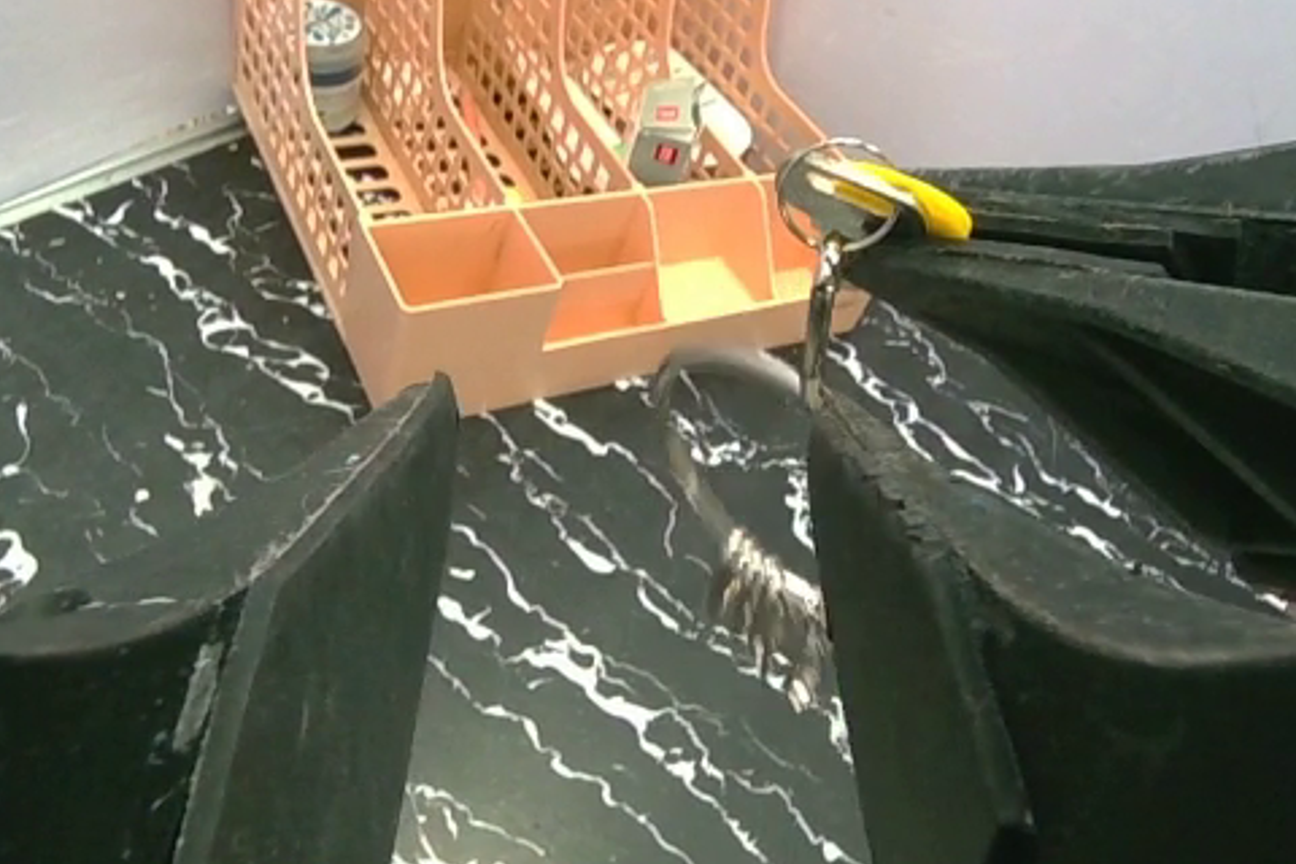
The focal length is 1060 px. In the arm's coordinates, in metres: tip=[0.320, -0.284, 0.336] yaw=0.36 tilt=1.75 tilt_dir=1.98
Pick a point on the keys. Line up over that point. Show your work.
Keys: pixel (916, 198)
Going straight down, the gripper lands: below the image
Gap right in the image ≈ 0.034 m
Gap up in the image ≈ 0.022 m
Image right, in the arm's axes = (cos(yaw), sin(yaw)) = (cos(0.36), sin(0.36)) = (0.936, 0.352)
Image up, in the arm's axes = (-sin(yaw), cos(yaw)) = (-0.352, 0.936)
Move = gap right × image right + gap up × image up = 0.034 × (0.936, 0.352) + 0.022 × (-0.352, 0.936) = (0.024, 0.033) m
Target = tip + move = (0.320, -0.284) + (0.024, 0.033) = (0.344, -0.251) m
Distance to move = √(0.024² + 0.033²) = 0.041 m
Lined up already (within 0.02 m)? 0.041 ≥ 0.02, so no
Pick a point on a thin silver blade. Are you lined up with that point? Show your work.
Thin silver blade: pixel (762, 581)
Going straight down, the gripper lands: below the image
Gap right in the image ≈ 0.150 m
Gap up in the image ≈ 0.209 m
Image right, in the arm's axes = (cos(yaw), sin(yaw)) = (cos(0.36), sin(0.36)) = (0.936, 0.352)
Image up, in the arm's axes = (-sin(yaw), cos(yaw)) = (-0.352, 0.936)
Move = gap right × image right + gap up × image up = 0.150 × (0.936, 0.352) + 0.209 × (-0.352, 0.936) = (0.067, 0.248) m
Target = tip + move = (0.320, -0.284) + (0.067, 0.248) = (0.387, -0.036) m
Distance to move = √(0.067² + 0.248²) = 0.257 m
Lined up (within 0.02 m)? 0.257 ≥ 0.02, so no
